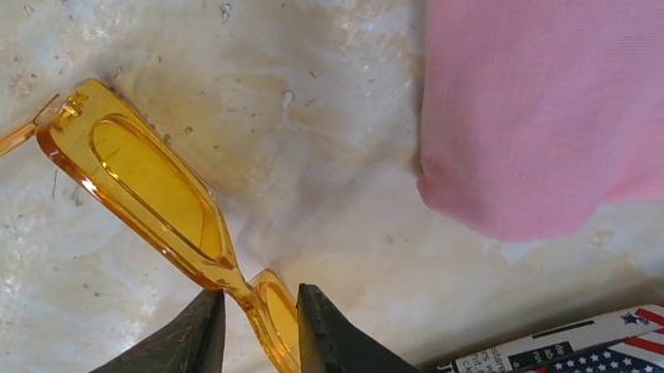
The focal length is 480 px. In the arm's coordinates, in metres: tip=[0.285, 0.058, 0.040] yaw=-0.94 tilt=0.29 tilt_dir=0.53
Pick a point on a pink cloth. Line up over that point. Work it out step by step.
Pink cloth: pixel (544, 112)
Going straight down, the gripper lands at: (262, 239)
Gap right in the image ≈ 0.069 m
Gap up in the image ≈ 0.060 m
Image right, in the arm's axes = (cos(yaw), sin(yaw)) = (cos(-0.94), sin(-0.94)) = (0.590, -0.808)
Image up, in the arm's axes = (-sin(yaw), cos(yaw)) = (0.808, 0.590)
Move = gap right × image right + gap up × image up = 0.069 × (0.590, -0.808) + 0.060 × (0.808, 0.590) = (0.089, -0.020) m
New position = tip + move = (0.285, 0.058) + (0.089, -0.020) = (0.374, 0.038) m
Distance to move = √(0.089² + (-0.020)²) = 0.091 m
Lined up to begin with (within 0.02 m)? 0.091 ≥ 0.02, so no
